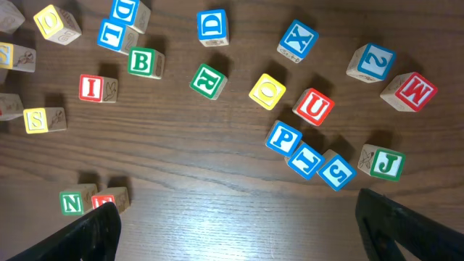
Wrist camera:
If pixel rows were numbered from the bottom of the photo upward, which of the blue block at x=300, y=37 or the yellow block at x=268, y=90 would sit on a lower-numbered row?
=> the yellow block
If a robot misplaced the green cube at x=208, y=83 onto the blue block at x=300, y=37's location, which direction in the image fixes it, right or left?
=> left
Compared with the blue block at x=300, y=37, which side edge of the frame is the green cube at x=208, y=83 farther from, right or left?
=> right
